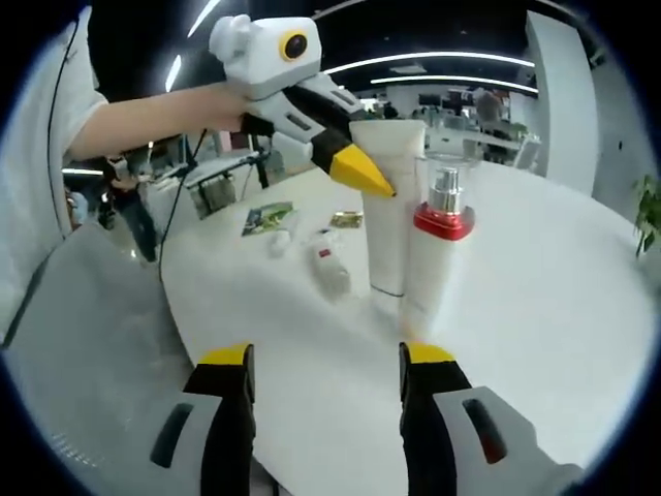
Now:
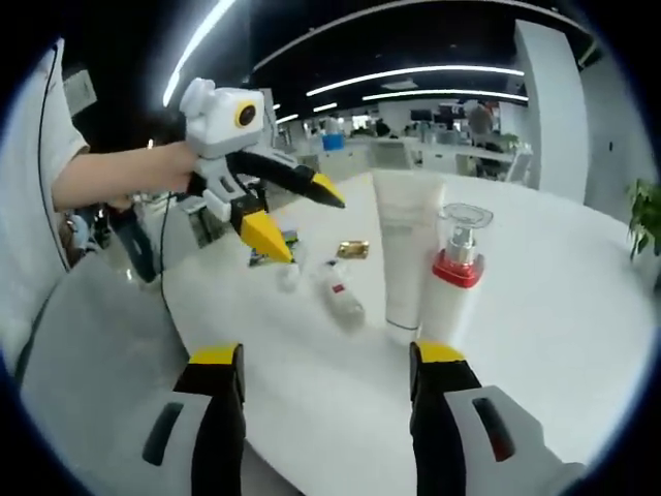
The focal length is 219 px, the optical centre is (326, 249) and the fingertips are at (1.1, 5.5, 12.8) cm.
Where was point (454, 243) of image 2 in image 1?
[437, 189]
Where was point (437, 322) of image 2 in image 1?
[422, 284]
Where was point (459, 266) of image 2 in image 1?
[443, 215]
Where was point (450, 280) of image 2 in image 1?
[434, 232]
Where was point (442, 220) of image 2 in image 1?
[422, 162]
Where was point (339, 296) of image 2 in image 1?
[324, 261]
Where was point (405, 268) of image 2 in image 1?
[387, 225]
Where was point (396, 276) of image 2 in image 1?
[378, 233]
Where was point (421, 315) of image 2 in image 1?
[407, 279]
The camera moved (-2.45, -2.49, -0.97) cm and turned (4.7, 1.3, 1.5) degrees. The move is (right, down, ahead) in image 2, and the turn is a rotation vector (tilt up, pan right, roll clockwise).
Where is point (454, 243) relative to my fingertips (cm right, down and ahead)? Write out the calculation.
Match in image 1: (437, 189)
Lens distortion: too large to triangulate
Depth ≈ 13.6 cm
Right of the camera ≈ 9.1 cm
Down from the camera ≈ -0.4 cm
From the fingertips = (right, down, depth) − fingertips = (9.1, -0.4, 13.6) − (1.1, 5.5, 12.8) = (8.0, -5.9, 0.8) cm
Is that point where the fingertips would close? no
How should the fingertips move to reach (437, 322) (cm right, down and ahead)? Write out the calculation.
Match in image 1: (422, 284)
Lens distortion: too large to triangulate
Depth ≈ 16.1 cm
Right of the camera ≈ 9.3 cm
Down from the camera ≈ 6.2 cm
From the fingertips = (right, down, depth) − fingertips = (9.3, 6.2, 16.1) − (1.1, 5.5, 12.8) = (8.2, 0.7, 3.3) cm
Is that point where the fingertips would close? no
